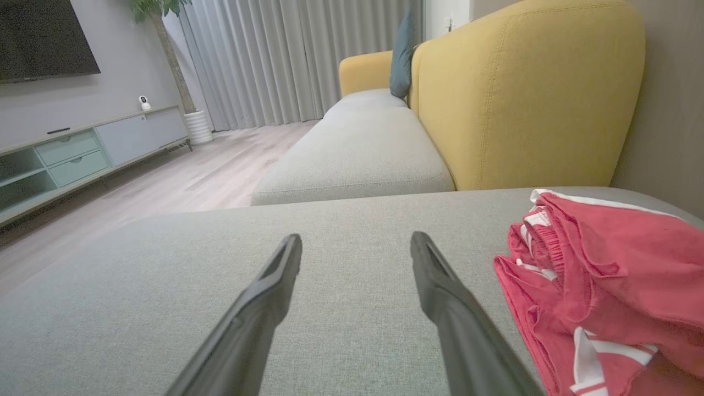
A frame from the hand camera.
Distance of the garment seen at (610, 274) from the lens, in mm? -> About 165 millimeters from the camera.
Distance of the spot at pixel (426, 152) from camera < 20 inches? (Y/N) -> N.
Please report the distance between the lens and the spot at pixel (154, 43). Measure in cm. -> Roughly 289.8 centimeters from the viewpoint.
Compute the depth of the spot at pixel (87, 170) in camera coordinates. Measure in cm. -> About 190.7 centimeters from the camera.
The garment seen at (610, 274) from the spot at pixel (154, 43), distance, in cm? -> They're about 413.4 centimeters apart.
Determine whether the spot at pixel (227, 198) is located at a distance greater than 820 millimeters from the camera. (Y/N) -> Y.
